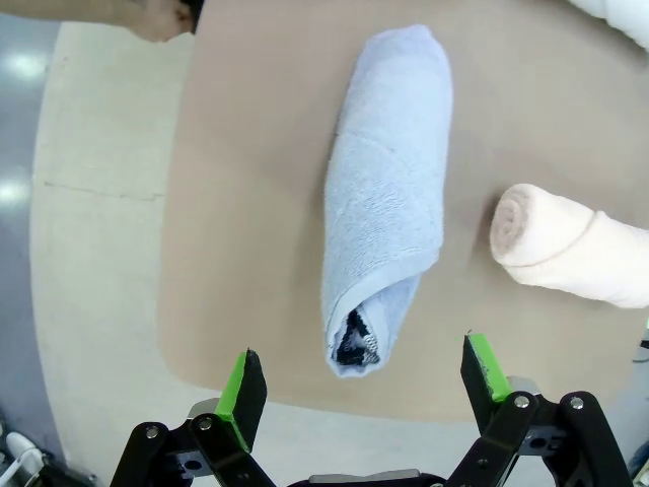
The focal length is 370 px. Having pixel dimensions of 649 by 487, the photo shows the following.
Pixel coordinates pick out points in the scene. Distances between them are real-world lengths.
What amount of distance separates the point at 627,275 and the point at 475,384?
0.265m

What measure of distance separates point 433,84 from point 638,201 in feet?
1.001

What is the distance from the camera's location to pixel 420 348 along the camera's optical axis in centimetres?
34.5

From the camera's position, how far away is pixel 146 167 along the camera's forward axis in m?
1.169

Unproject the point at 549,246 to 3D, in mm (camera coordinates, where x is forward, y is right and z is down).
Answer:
(245, 174, -1)

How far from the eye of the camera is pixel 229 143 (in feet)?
0.991

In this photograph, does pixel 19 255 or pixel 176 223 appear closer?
pixel 176 223

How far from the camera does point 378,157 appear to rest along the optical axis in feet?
0.589

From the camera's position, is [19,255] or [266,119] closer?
[266,119]

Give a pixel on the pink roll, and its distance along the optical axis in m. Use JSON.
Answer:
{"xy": [569, 253], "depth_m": 0.244}

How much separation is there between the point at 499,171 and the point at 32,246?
5.583ft

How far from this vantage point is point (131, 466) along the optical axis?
0.076 metres

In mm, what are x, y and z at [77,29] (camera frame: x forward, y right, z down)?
(1050, -984, -873)

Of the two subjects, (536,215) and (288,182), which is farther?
(288,182)

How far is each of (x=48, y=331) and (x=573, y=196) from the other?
6.166ft

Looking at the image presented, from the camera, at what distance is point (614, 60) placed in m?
0.270

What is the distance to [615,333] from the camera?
0.345 metres

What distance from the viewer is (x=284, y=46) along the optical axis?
28.2 centimetres
